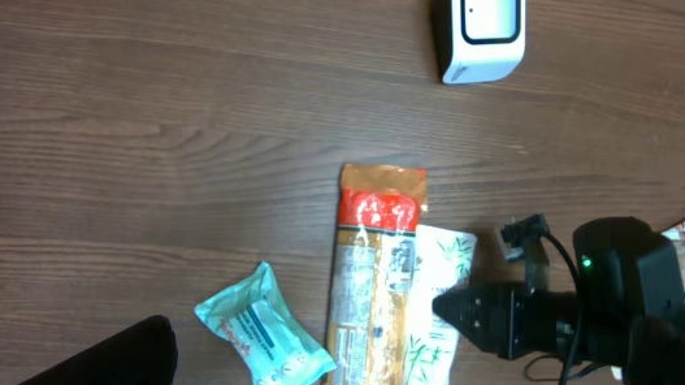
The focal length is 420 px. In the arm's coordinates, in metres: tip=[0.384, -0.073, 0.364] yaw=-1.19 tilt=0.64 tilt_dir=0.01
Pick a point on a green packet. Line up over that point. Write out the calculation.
Green packet: pixel (247, 315)
Spot straight below the gripper: (298, 265)
Error right in the image ~ -0.048 m
Error up in the image ~ -0.047 m
Image right, in the arm's axes = (cos(yaw), sin(yaw)) = (cos(-1.19), sin(-1.19)) = (0.372, -0.928)
Image up, in the arm's axes = (-sin(yaw), cos(yaw)) = (0.928, 0.372)
Move = error right * image right + error up * image up = -0.048 * (0.372, -0.928) + (-0.047) * (0.928, 0.372) = (-0.061, 0.027) m
New position = tip + move = (0.384, -0.073) + (-0.061, 0.027) = (0.323, -0.046) m
Length of the move = sqrt((-0.061)**2 + 0.027**2) = 0.067 m
Lined up before moving (within 0.02 m)? 0.067 >= 0.02, so no
